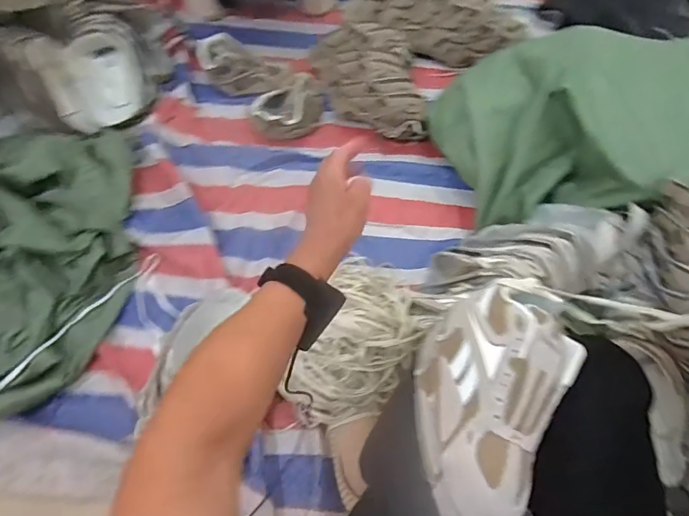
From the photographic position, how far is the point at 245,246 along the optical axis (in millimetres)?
965

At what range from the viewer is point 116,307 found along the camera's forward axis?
0.90m

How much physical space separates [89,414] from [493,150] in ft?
3.18

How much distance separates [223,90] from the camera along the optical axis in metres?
1.20

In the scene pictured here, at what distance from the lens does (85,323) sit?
0.88 metres

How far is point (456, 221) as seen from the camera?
3.313ft

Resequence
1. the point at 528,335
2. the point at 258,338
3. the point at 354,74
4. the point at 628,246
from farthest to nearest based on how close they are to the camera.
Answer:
1. the point at 354,74
2. the point at 628,246
3. the point at 528,335
4. the point at 258,338

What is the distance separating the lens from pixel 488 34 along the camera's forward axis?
1126 mm

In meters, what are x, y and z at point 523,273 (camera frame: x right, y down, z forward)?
(0.334, 0.028, 0.749)

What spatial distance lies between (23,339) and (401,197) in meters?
0.81

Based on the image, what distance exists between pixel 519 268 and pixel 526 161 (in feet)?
0.86

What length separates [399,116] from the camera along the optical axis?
39.36 inches

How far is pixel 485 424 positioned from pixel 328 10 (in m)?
1.34

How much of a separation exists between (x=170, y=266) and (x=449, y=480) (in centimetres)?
78.5

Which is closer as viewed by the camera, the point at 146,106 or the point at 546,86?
the point at 546,86

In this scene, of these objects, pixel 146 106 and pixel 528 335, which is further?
pixel 146 106

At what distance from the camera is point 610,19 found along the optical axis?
1.23 metres

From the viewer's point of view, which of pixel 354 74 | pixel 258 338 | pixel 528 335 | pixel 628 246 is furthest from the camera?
pixel 354 74

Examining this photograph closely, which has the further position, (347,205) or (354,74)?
(354,74)

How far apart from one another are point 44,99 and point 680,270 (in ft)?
4.44

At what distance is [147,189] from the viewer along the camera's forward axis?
1.01 metres

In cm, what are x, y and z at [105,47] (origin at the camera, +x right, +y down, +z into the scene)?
(-58.6, -52.3, 109.3)

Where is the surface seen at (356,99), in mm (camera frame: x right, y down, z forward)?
(35, -402, 1057)
